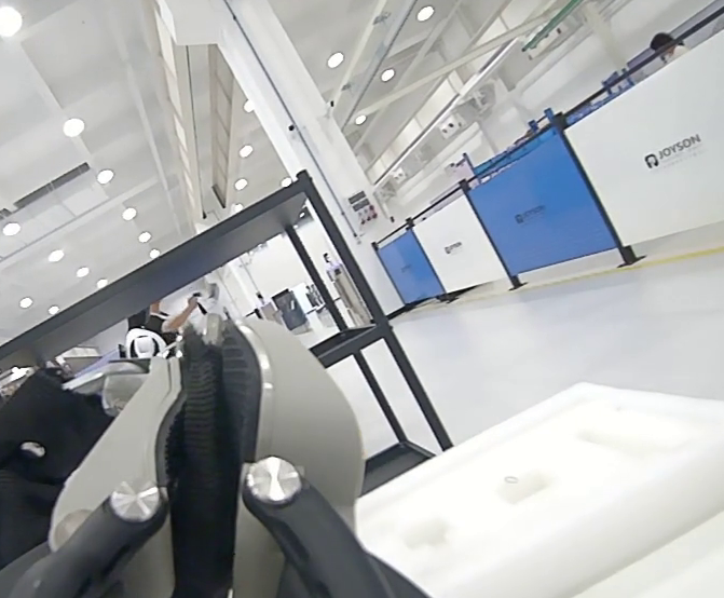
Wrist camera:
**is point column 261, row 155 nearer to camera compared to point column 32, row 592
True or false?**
False

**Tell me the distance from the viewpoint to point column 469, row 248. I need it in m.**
4.95 m

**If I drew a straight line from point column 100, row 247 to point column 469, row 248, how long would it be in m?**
3.69 m

